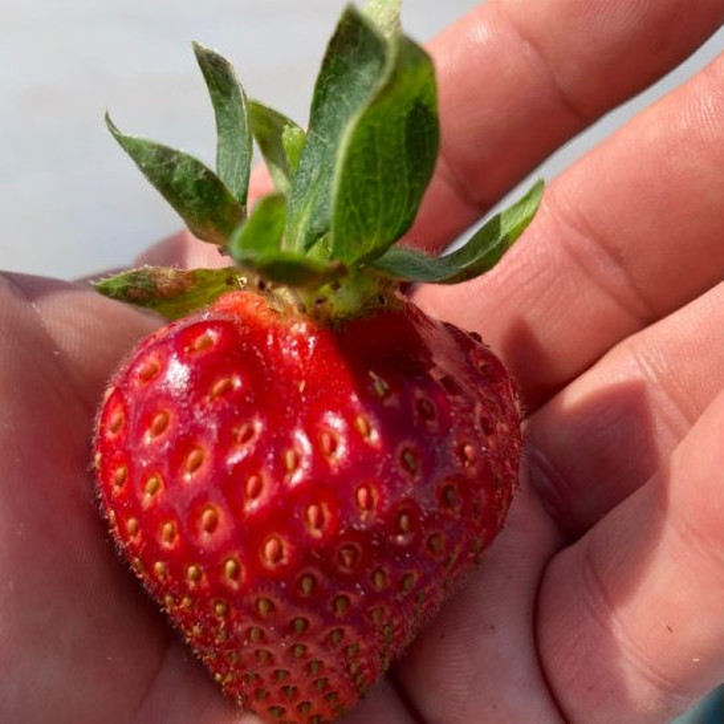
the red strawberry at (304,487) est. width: 4.5 centimeters
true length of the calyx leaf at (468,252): 1.9 centimeters
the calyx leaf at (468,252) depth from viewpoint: 19.0 centimeters
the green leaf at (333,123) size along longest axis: 2.5 centimeters
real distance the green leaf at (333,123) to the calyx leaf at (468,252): 2.4 centimeters
